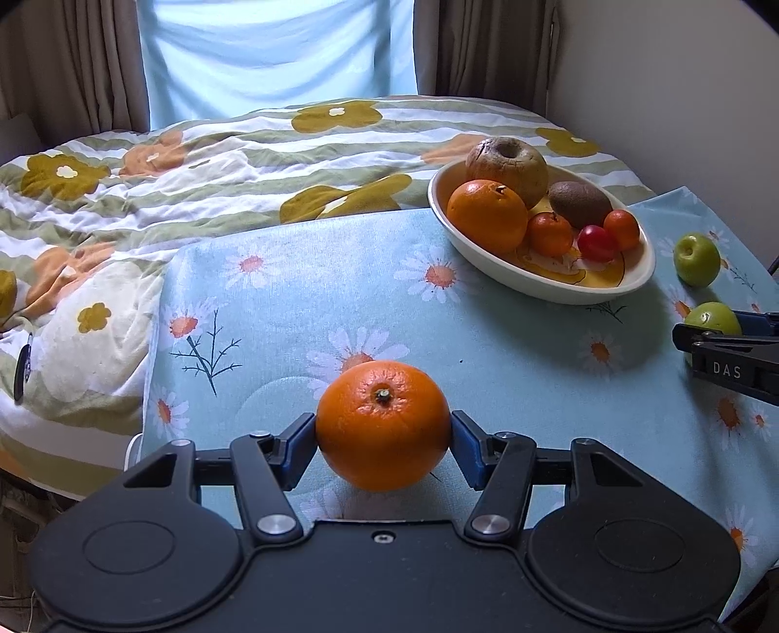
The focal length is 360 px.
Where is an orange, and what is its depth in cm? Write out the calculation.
Pixel: (382, 416)
Edges: (317, 438), (448, 411)
Size in the image = √((448 − 317)² + (438 − 411)²) = 134 px
Physical size ≈ 5.1 cm
Distance = focal length × physical size / size in the image = 360 × 5.1 / 134 = 13.7 cm
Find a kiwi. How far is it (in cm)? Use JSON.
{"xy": [580, 203], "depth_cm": 27.2}
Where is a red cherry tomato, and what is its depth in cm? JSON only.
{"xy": [596, 245], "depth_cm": 25.0}
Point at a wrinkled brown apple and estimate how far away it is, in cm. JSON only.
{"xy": [510, 161], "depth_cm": 25.3}
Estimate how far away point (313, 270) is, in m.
0.261
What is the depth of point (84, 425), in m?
0.401
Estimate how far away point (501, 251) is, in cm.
24.3
